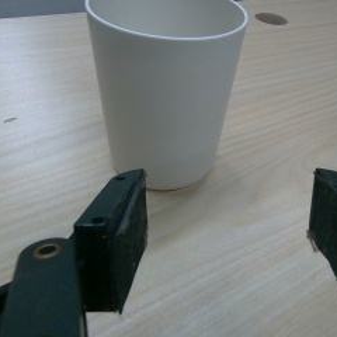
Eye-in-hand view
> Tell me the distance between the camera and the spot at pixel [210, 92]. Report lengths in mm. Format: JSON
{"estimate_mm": 141}
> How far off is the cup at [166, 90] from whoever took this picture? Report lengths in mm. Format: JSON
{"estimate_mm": 135}
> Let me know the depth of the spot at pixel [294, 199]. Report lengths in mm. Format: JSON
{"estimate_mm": 188}
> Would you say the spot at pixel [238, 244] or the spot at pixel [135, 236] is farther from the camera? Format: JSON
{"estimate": "spot at pixel [238, 244]"}
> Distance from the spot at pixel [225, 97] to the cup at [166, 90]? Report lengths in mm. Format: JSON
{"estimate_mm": 37}
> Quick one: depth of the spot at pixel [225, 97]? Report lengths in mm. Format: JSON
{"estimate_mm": 155}
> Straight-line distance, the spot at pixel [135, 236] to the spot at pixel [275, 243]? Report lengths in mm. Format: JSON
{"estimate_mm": 106}
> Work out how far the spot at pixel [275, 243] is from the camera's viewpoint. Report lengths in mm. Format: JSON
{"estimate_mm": 165}
